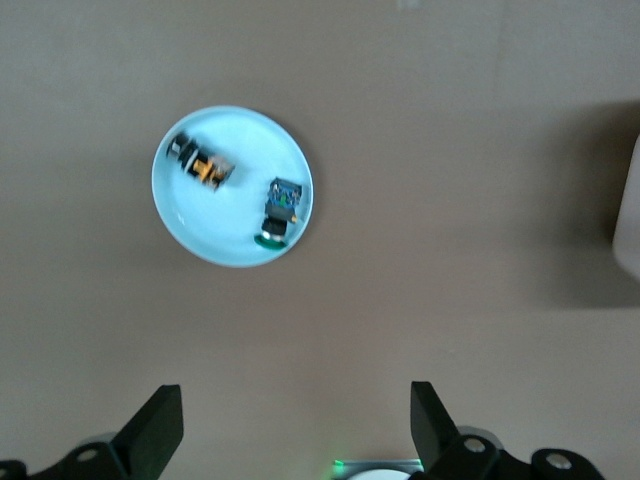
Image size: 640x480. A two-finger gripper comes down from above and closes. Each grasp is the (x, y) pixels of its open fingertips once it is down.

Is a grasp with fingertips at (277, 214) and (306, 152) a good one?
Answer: No

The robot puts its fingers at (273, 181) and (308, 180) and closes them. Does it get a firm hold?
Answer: No

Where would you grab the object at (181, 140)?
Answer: [[169, 126], [228, 186]]

